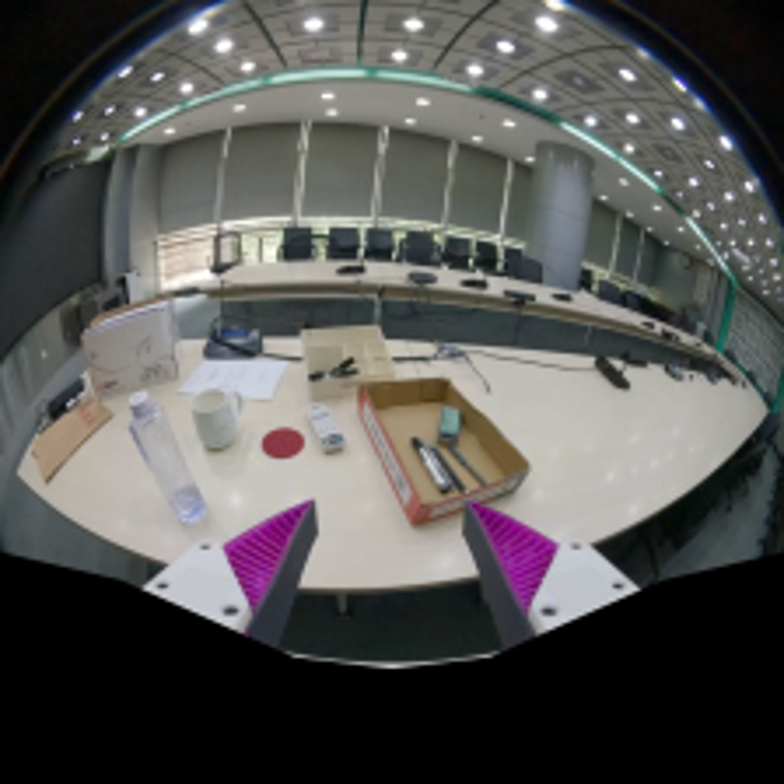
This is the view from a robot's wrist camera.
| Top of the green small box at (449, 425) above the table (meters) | 0.038 |
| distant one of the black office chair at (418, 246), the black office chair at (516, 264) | black office chair at (418, 246) |
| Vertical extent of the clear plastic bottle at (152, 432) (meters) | 0.225 |
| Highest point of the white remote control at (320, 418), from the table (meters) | 0.028 |
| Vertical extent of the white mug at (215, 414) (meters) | 0.102 |
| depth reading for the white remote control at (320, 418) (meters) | 0.646 |
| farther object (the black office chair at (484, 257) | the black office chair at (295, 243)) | black office chair at (484, 257) |
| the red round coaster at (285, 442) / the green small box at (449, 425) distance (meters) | 0.348 |
